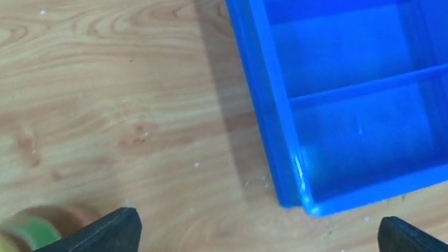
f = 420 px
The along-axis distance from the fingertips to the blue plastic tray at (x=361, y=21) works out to 293 mm.
